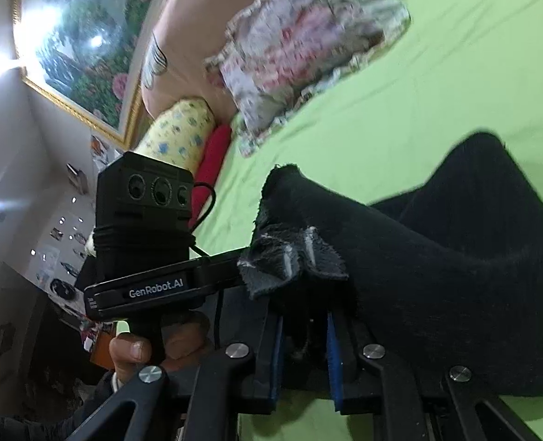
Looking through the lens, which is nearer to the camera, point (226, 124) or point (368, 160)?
point (368, 160)

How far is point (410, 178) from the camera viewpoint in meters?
0.201

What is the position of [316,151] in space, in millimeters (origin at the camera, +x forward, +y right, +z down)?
(371, 59, -92)

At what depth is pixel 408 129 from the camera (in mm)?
228

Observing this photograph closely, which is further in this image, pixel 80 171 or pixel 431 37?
pixel 80 171

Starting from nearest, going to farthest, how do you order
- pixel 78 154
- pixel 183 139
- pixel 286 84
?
pixel 286 84, pixel 183 139, pixel 78 154

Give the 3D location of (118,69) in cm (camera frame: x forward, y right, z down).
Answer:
(104.0, -72.4, -68.5)

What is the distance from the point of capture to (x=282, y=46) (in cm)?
43.6

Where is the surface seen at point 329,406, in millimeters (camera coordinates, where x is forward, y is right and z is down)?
(155, 35, 122)

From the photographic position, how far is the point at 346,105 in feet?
1.190

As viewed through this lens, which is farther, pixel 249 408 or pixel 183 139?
pixel 183 139

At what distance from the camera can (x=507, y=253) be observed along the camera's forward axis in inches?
3.72

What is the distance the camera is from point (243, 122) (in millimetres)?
666

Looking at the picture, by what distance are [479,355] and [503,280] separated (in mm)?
34

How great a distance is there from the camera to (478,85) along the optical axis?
0.536 feet

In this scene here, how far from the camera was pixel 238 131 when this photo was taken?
697 mm

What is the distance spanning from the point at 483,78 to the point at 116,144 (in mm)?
1920

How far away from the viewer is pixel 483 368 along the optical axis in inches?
3.25

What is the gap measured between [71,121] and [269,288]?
2250mm

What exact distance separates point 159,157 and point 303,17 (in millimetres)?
512

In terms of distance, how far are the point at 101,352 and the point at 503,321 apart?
2.948 meters

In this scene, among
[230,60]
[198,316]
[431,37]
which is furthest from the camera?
[230,60]

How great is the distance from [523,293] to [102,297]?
212 millimetres
